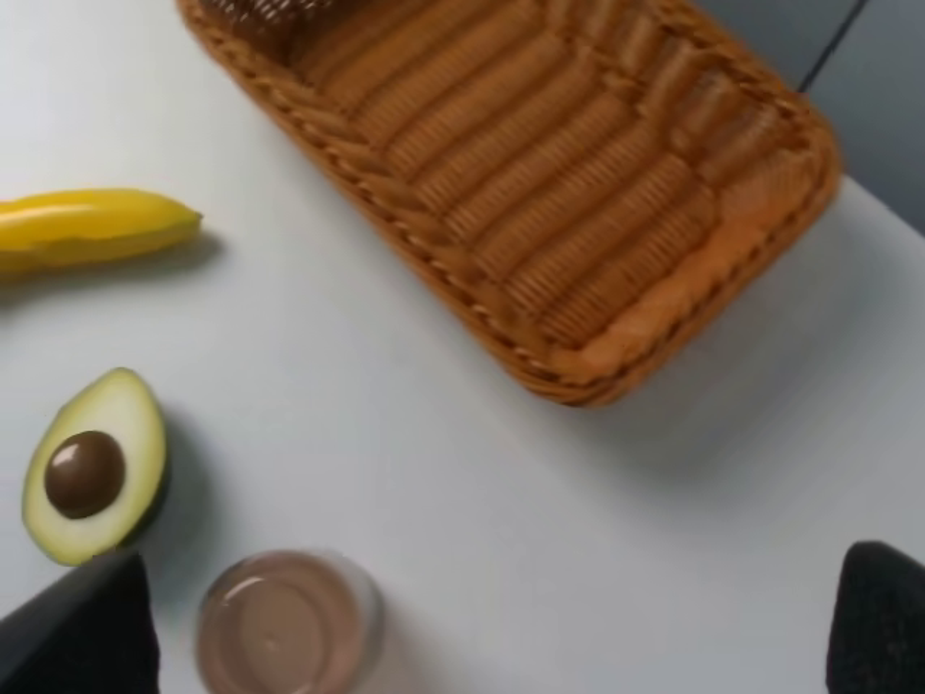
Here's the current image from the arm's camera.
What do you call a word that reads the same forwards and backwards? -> A palindrome
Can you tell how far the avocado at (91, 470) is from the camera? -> The avocado at (91, 470) sits about 39.1 cm away.
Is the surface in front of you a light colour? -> Yes, it's whitish.
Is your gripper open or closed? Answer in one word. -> Open
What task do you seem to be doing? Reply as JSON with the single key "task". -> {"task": "picking up items from the table, perhaps to put them in the basket"}
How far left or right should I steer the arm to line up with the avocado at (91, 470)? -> It's 16.0 cm to the left.
